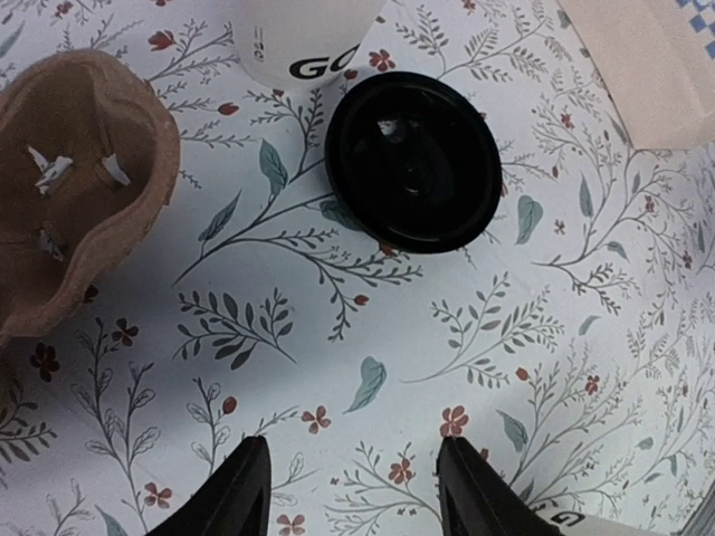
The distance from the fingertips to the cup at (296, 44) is 6.0 inches.
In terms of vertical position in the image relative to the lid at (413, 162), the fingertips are further down.
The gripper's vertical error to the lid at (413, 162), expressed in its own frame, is 2.1 inches up.
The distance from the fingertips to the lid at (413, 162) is 5.5 inches.
